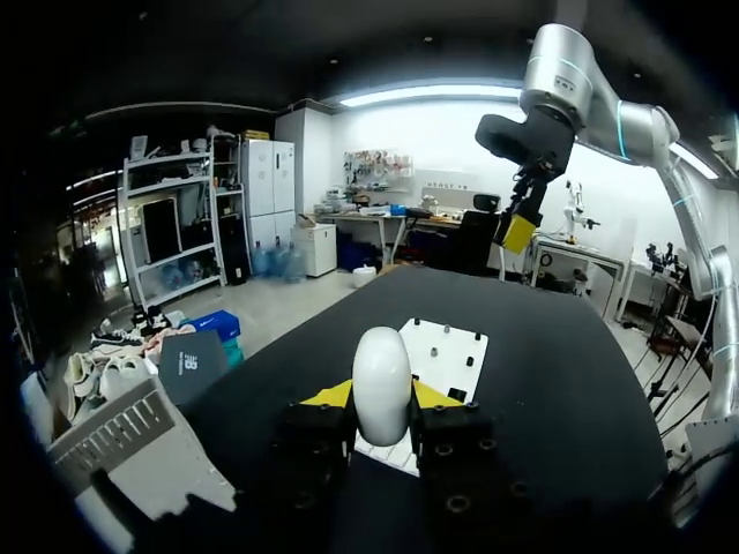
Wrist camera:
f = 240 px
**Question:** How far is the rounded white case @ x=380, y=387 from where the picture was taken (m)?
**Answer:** 0.1 m.

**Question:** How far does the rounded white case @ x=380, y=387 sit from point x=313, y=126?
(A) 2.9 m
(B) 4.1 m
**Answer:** B

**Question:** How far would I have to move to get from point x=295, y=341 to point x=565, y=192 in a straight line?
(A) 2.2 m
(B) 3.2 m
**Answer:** B

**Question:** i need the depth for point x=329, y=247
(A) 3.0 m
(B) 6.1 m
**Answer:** A

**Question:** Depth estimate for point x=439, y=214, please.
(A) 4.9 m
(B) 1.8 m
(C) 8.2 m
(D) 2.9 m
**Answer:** D

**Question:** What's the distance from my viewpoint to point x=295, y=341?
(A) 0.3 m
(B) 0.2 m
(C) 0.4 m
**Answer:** C

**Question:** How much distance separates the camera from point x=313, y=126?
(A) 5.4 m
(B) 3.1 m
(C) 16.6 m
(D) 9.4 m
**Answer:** B

